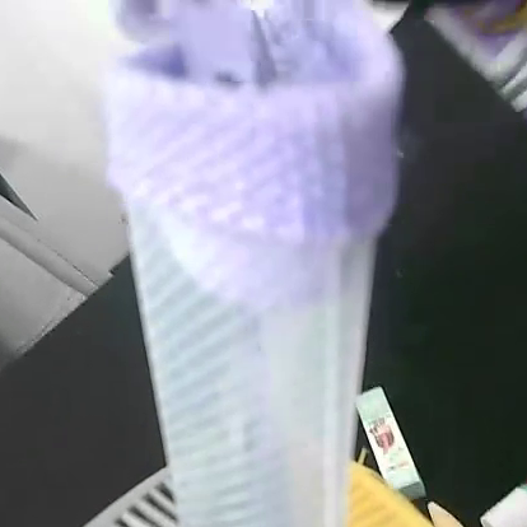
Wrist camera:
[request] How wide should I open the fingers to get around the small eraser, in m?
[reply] Approximately 0.017 metres.
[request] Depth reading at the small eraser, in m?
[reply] Approximately 0.300 metres.
